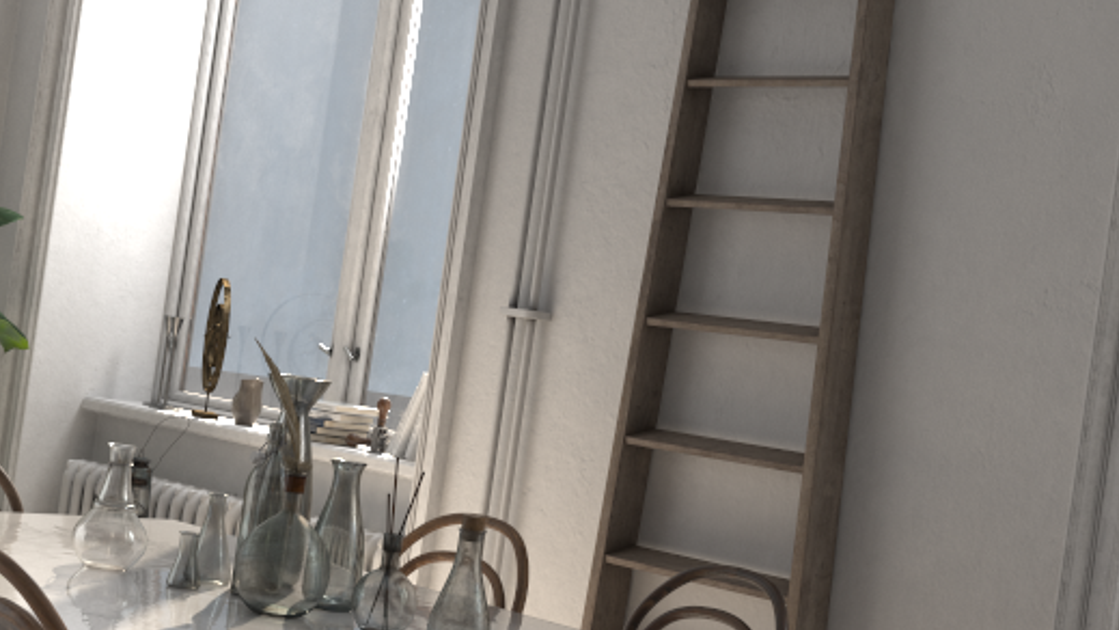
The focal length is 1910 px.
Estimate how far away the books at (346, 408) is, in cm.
540.1
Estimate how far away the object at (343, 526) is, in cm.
328.9
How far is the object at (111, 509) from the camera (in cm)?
340.6
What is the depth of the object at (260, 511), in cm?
331.5
